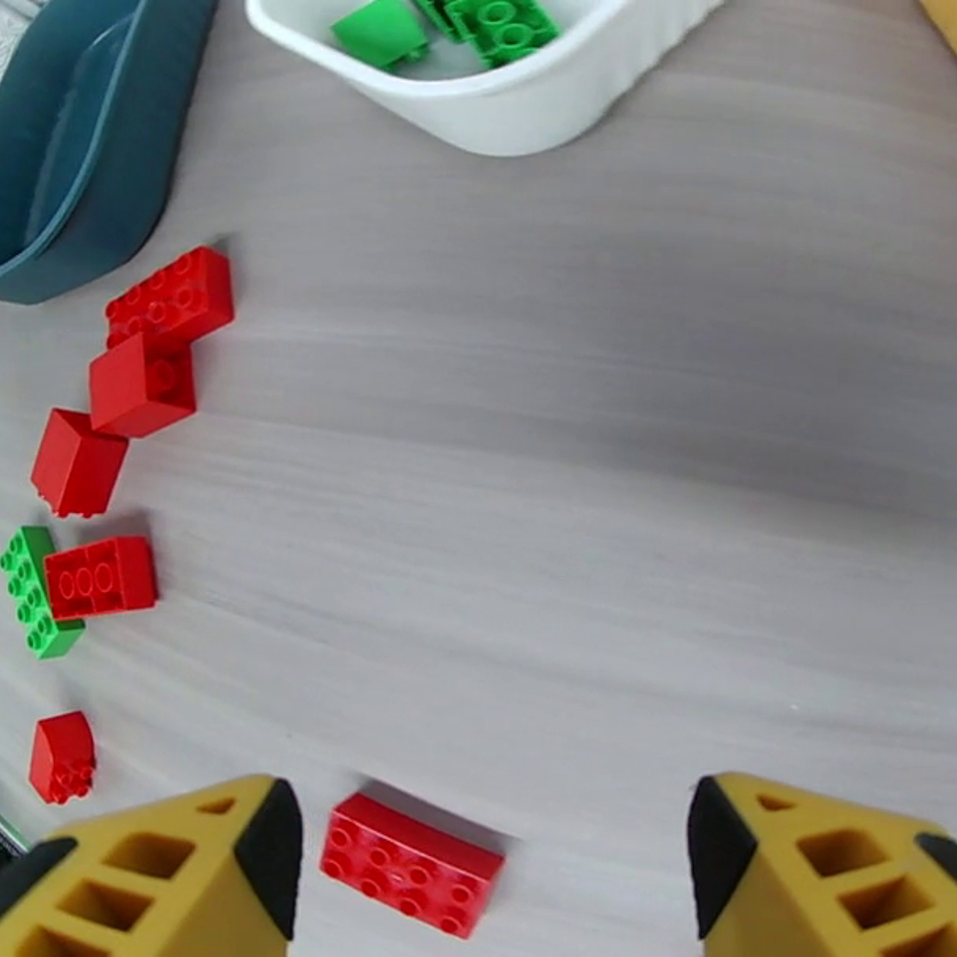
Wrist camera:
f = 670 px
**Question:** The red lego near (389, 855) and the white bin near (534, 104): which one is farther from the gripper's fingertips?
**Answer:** white bin

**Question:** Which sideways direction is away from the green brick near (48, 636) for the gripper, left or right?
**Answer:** right

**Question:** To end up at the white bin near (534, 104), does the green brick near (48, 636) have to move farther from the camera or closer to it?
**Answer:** closer

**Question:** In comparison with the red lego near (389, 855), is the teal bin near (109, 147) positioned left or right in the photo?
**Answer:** left

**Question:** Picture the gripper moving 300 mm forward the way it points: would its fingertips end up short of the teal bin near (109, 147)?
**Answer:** no

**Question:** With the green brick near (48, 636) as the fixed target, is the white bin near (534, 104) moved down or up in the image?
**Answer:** down

